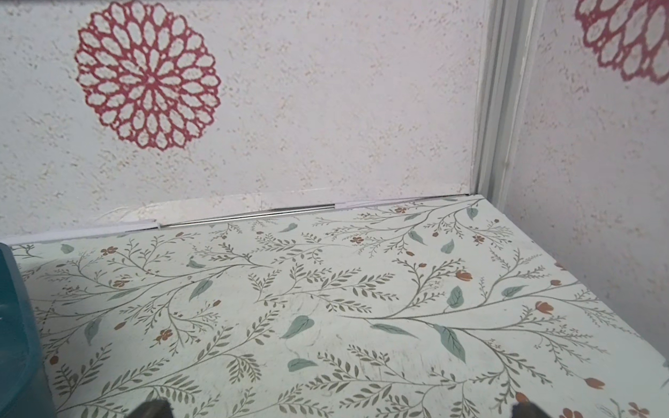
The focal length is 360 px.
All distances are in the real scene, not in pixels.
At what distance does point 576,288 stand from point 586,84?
0.655 feet

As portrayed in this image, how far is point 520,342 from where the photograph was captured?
28.9 cm

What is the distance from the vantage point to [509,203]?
51.8 cm

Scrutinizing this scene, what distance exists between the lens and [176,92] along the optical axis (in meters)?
0.471

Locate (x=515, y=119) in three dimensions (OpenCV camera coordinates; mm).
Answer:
(245, -112, 488)

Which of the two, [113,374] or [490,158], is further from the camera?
[490,158]

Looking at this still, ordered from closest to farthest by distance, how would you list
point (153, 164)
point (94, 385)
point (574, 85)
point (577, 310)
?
point (94, 385)
point (577, 310)
point (574, 85)
point (153, 164)

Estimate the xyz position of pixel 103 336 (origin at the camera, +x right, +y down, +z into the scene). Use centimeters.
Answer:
(-20.5, 10.6, 31.6)

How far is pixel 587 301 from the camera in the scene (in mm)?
325

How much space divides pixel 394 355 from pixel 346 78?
1.137 ft

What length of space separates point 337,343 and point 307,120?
309mm

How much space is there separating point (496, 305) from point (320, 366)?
0.560 feet

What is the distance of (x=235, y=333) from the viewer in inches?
12.30

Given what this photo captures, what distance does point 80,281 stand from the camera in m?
0.390

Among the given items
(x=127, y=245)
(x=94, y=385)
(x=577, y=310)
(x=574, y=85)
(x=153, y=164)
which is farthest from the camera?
(x=153, y=164)

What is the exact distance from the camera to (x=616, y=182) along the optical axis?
351mm

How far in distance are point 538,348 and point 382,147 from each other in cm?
33.1

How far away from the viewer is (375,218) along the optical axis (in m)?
0.474

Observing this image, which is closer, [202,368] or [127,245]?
[202,368]

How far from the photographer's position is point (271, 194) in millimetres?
547

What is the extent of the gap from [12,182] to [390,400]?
54.3 centimetres

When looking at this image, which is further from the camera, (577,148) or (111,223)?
(111,223)

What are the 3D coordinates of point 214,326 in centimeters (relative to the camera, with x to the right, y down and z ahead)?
(-10.7, 9.8, 32.0)
